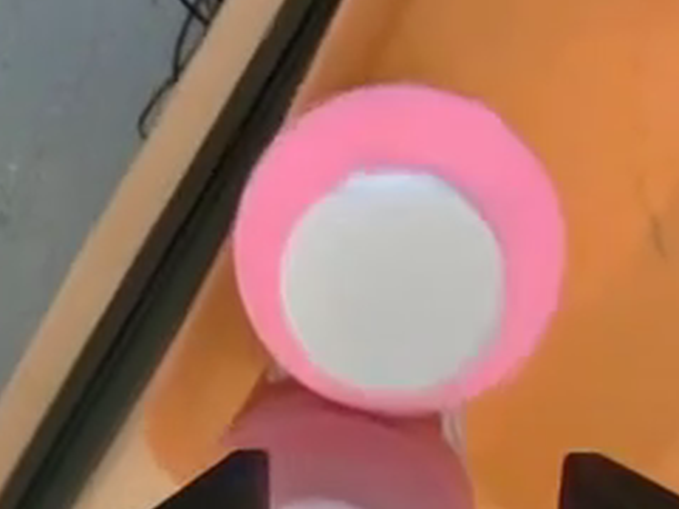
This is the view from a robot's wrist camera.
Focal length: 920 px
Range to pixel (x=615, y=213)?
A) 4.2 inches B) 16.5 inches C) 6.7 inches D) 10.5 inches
D) 10.5 inches
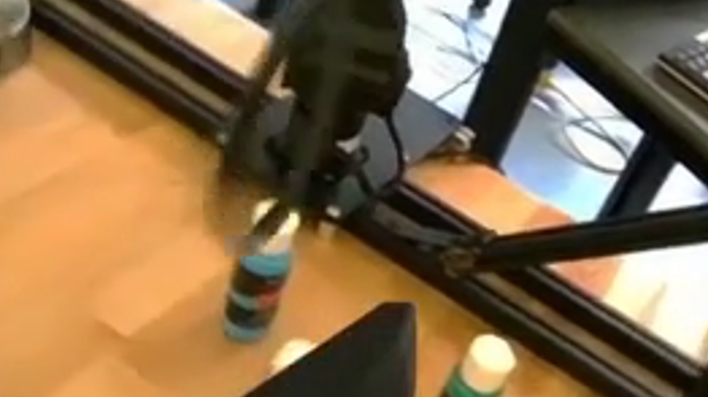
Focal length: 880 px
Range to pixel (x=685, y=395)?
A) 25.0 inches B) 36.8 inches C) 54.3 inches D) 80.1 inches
A) 25.0 inches
